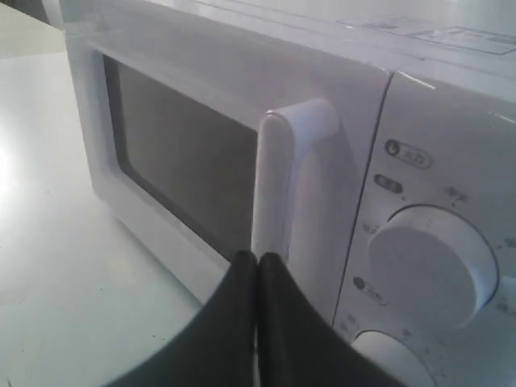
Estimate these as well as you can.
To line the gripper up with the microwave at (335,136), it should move 3.3 cm right and 3.0 cm up.
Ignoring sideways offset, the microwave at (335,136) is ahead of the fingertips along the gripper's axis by 5.6 cm.
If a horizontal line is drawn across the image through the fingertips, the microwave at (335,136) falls above it.
